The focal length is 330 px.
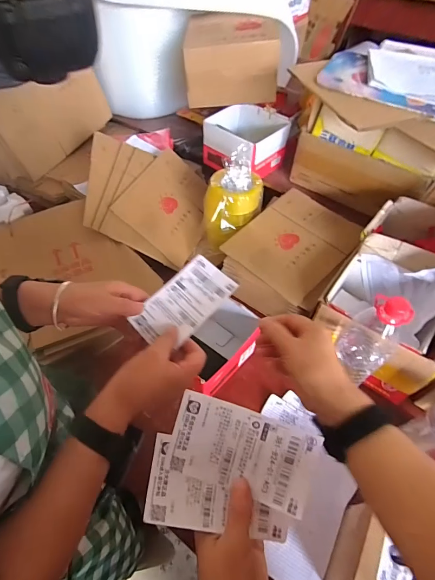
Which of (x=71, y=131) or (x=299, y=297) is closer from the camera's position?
(x=299, y=297)

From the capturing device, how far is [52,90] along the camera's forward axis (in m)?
1.055

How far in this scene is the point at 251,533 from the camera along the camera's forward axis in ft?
0.939

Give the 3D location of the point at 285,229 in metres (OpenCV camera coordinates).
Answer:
(0.168, -0.147, 0.870)

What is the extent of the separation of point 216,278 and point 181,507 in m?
0.256

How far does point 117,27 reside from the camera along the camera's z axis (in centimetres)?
111.1

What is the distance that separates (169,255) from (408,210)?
1.882 ft

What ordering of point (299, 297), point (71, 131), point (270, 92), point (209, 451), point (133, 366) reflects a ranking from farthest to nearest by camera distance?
point (71, 131) > point (270, 92) > point (299, 297) > point (133, 366) > point (209, 451)

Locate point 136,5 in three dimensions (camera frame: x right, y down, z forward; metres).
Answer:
(-0.258, -0.870, 1.076)

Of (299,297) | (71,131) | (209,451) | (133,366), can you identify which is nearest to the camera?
(209,451)

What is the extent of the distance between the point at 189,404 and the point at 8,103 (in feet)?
3.575

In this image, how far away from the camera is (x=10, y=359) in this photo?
0.264m

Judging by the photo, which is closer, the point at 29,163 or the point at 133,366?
the point at 133,366

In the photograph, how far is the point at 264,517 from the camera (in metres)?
0.291

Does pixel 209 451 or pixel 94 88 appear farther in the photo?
pixel 94 88

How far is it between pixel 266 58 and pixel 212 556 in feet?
3.599

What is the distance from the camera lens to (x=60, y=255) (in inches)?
32.31

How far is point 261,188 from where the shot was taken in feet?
2.792

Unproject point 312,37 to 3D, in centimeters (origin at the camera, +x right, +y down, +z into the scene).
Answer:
(58.9, -159.6, 231.9)

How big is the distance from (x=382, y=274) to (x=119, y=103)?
1093 millimetres

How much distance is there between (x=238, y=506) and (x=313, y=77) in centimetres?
87.7

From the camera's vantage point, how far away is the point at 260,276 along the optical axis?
31.30 inches

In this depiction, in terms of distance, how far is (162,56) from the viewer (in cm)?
116.4
